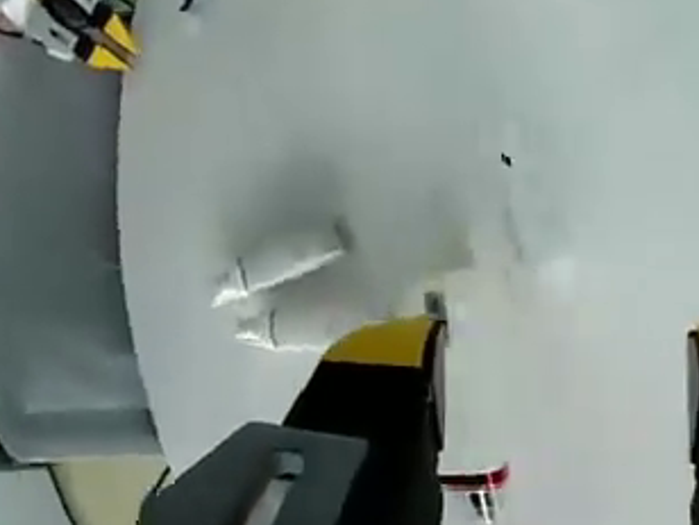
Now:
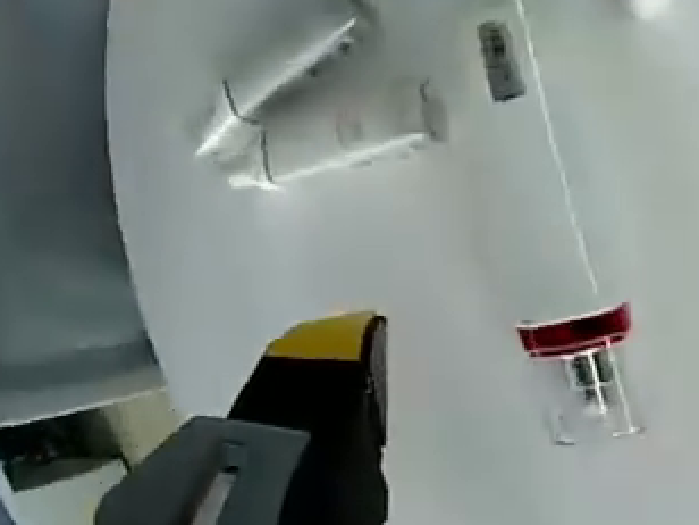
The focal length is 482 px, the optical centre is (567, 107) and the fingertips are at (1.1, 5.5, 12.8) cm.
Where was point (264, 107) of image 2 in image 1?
[270, 292]
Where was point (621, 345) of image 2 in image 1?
[504, 488]
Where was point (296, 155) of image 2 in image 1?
[296, 335]
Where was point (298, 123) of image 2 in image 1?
[298, 315]
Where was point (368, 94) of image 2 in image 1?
[351, 310]
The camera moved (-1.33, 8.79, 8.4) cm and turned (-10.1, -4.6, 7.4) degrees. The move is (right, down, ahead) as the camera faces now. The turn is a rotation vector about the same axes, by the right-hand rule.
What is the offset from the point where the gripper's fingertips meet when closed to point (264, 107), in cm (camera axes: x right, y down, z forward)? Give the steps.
In image 1: (270, 292)
Lens distortion: too large to triangulate
Estimated depth ≈ 18.3 cm
Right of the camera ≈ -13.4 cm
Down from the camera ≈ 0.0 cm
From the fingertips = (right, down, depth) - fingertips = (-13.4, 0.0, 18.3) - (1.1, 5.5, 12.8) = (-14.5, -5.5, 5.5) cm
Between the fingers? no
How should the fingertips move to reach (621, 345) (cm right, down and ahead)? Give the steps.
In image 1: (504, 488)
Lens distortion: too large to triangulate
Estimated depth ≈ 17.2 cm
Right of the camera ≈ 2.1 cm
Down from the camera ≈ 9.3 cm
From the fingertips = (right, down, depth) - fingertips = (2.1, 9.3, 17.2) - (1.1, 5.5, 12.8) = (1.0, 3.8, 4.4) cm
Between the fingers? no
